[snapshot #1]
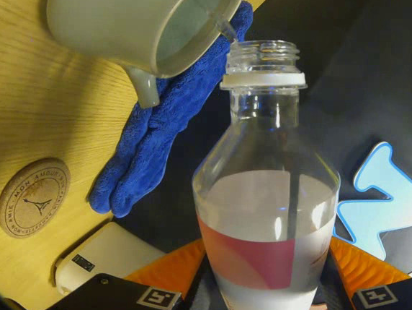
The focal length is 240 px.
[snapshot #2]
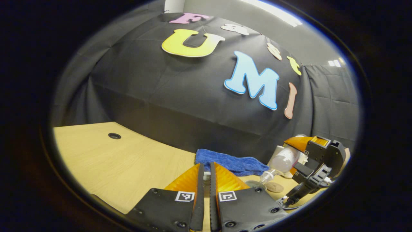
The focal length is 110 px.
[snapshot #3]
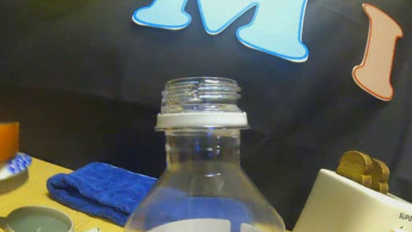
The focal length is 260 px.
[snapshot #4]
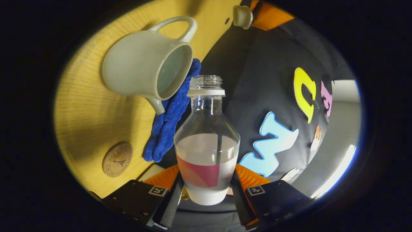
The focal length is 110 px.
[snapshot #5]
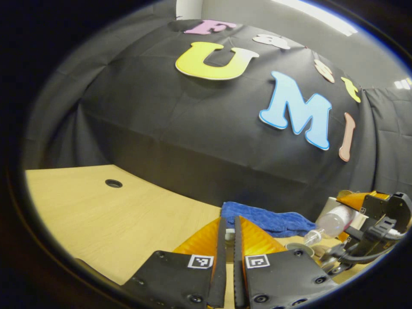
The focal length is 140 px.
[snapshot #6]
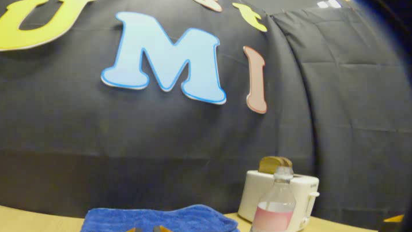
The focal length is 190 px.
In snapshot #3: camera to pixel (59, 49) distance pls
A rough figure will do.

Approximately 402 millimetres.

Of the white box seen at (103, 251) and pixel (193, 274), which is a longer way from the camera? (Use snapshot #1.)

The white box seen at (103, 251), it's more distant.

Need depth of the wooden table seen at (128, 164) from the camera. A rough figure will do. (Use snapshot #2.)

Roughly 198 millimetres.

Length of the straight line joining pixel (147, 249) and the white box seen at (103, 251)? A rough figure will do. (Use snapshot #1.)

Looks like 84 millimetres.

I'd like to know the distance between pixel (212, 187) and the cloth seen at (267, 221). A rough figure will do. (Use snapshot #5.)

It comes to 233 millimetres.

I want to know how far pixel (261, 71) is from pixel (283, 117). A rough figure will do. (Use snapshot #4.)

roughly 235 millimetres

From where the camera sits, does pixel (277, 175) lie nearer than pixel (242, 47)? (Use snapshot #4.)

No

